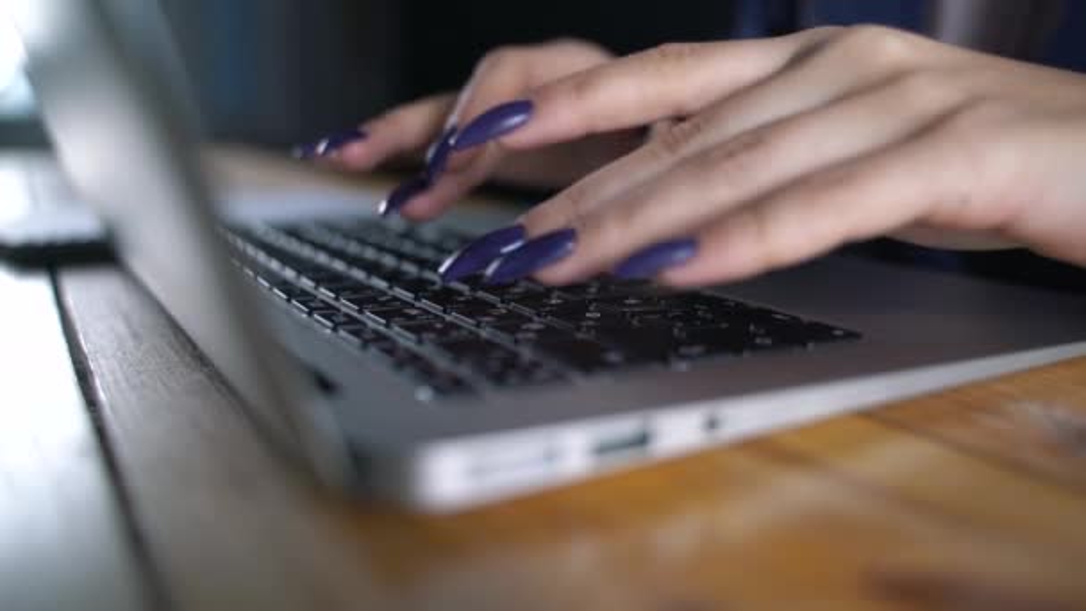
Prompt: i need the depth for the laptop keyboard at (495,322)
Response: The depth is 34.8 centimeters.

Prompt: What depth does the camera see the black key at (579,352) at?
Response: Estimated at 31.7 centimeters.

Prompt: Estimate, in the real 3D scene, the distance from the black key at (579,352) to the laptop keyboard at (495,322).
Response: ~3.7 centimeters

